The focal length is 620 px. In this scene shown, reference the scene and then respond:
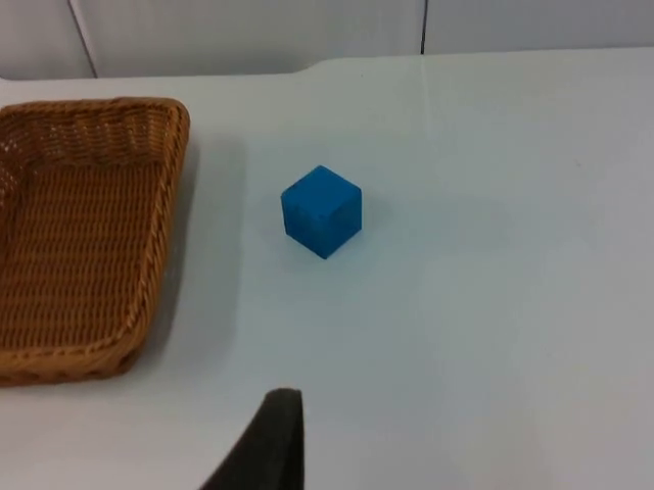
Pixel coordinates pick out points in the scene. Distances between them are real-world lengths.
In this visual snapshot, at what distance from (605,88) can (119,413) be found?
586 millimetres

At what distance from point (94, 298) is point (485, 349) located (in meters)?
0.313

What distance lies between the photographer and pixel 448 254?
536 millimetres

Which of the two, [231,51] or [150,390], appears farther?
[231,51]

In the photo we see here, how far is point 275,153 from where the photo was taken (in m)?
0.635

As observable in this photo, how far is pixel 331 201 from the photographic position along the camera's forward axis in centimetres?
51.4

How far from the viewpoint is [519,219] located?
1.828 feet

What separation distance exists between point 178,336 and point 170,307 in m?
0.031

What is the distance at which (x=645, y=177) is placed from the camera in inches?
23.05

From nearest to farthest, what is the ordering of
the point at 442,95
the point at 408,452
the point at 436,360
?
the point at 408,452 < the point at 436,360 < the point at 442,95

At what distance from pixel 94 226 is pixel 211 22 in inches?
11.61

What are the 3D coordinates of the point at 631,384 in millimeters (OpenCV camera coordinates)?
(216, 87, 446)

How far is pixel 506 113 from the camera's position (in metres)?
0.659

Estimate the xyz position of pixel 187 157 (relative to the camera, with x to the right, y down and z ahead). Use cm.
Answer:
(-14.1, -10.7, 63.6)

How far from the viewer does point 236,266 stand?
0.538 meters

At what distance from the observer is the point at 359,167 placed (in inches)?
24.20

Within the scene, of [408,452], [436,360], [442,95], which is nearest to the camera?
[408,452]

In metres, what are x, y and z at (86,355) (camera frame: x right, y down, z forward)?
(-0.159, 0.062, 0.418)

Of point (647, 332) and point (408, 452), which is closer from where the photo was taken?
point (408, 452)

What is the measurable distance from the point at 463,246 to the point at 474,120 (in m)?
0.180

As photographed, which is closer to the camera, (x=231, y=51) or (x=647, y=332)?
(x=647, y=332)

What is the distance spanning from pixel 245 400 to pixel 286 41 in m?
0.455

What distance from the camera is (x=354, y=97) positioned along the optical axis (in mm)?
691
